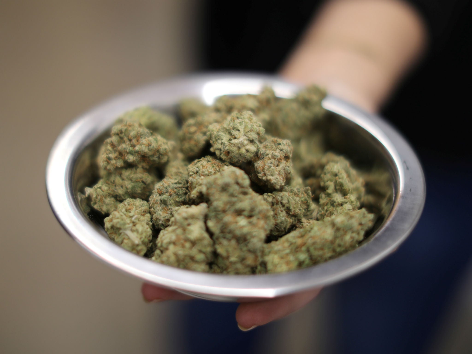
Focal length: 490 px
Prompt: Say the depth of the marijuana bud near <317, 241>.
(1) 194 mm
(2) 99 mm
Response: 1

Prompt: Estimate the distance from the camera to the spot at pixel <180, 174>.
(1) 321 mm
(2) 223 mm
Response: 2

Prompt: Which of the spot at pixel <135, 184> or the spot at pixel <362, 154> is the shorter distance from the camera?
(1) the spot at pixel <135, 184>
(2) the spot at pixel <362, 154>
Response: 1

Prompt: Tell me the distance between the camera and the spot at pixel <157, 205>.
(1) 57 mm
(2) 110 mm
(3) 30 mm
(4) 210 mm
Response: 4

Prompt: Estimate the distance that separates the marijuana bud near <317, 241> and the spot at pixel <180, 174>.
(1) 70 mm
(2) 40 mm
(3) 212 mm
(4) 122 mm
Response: 1

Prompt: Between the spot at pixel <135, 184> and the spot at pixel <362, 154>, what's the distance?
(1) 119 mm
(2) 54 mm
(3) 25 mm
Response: 1

